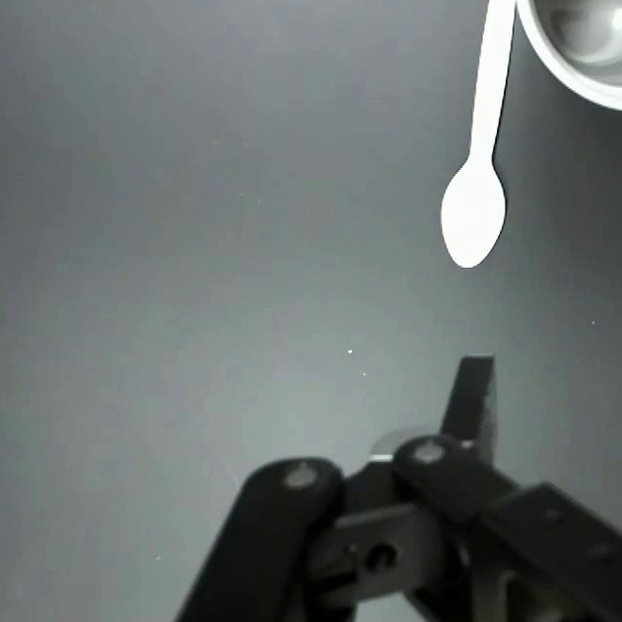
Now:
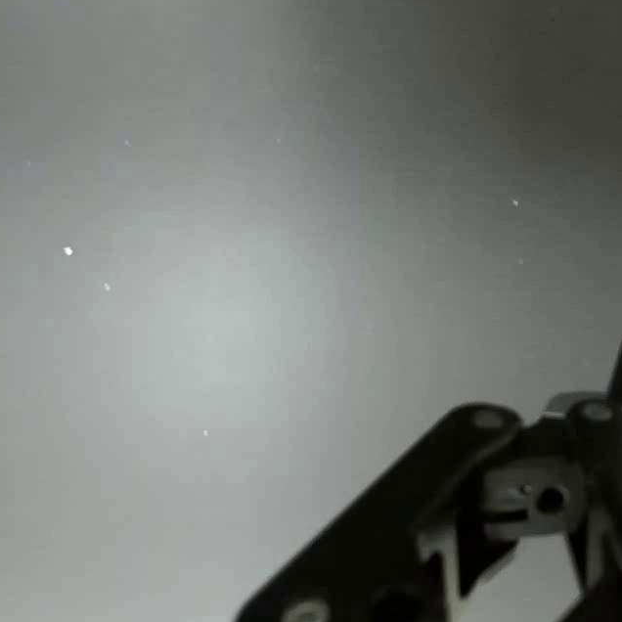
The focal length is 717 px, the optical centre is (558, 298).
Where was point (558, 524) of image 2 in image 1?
on the gripper
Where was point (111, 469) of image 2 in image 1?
hidden
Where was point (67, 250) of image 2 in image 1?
[347, 354]
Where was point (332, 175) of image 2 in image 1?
[491, 308]
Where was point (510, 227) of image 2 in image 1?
[591, 339]
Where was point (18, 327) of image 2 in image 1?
[309, 402]
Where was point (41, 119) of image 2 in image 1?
[352, 280]
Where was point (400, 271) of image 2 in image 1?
[525, 368]
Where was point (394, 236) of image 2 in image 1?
[523, 345]
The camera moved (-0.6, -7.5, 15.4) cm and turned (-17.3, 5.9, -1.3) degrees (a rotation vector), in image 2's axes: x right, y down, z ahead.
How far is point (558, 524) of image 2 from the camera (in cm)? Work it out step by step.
Same point in image 1: it moves with the camera, so can't triangulate
Estimated depth ≈ 12.2 cm
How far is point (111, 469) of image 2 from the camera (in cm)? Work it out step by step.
Same point in image 1: hidden, so can't triangulate
Estimated depth ≈ 28.2 cm
